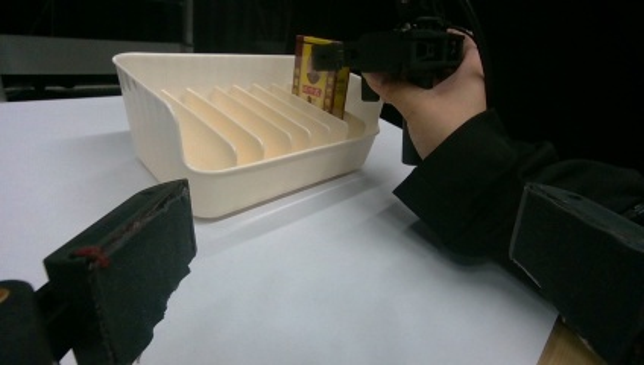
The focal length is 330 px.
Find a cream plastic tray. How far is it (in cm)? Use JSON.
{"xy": [236, 99], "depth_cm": 32.1}
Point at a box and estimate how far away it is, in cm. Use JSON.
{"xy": [318, 85], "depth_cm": 34.9}
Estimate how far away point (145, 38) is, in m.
1.757
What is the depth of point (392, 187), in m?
0.366
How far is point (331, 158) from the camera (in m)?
0.322
